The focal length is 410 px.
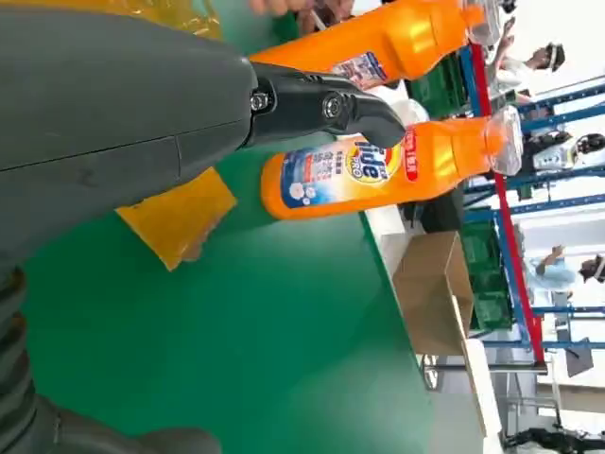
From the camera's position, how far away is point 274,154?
1.732 feet

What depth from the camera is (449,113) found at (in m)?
2.098

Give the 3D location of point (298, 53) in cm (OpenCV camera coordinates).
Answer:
(-0.5, -19.9, 46.7)

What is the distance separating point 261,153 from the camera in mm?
540

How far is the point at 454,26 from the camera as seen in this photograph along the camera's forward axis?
0.397 m

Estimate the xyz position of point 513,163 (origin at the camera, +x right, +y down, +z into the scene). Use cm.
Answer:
(21.6, -6.5, 41.5)

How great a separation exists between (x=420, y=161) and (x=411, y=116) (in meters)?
0.622

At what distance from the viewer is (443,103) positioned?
81.10 inches

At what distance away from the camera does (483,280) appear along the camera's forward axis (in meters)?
2.660

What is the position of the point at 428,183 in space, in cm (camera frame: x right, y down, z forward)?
(12.8, -4.4, 41.6)

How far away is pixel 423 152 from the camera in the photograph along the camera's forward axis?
41.3cm

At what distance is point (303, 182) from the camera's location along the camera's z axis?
1.551ft

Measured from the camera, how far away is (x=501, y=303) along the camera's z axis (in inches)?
106.40
